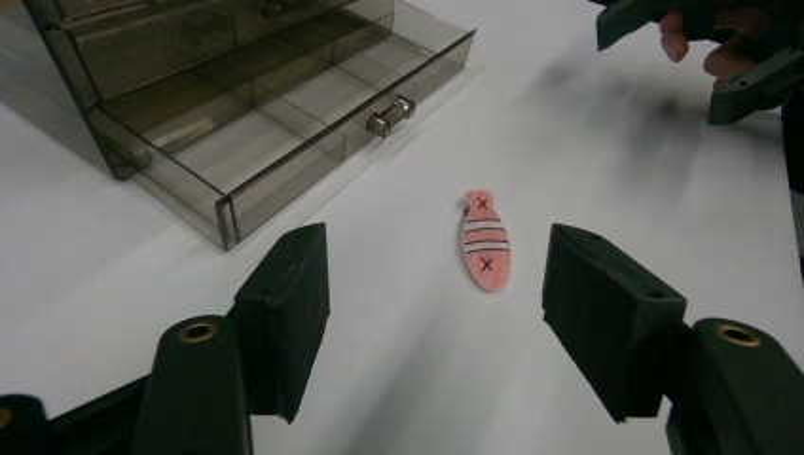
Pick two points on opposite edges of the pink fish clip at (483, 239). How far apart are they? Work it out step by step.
True size ~ 2.2 cm
Endpoints: (463, 239), (507, 239)
Size in the image = 507 - 463 = 44 px
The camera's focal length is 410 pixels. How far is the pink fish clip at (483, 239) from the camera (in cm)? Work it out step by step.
Distance from the camera = focal length * true size / size in the image = 410 * 2.2 / 44 = 20.5 cm
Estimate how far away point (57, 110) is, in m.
0.175
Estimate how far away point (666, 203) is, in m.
0.246
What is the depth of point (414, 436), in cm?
14.2
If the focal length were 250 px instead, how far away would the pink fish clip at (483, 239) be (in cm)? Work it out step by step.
Distance from the camera = focal length * true size / size in the image = 250 * 2.2 / 44 = 12.5 cm
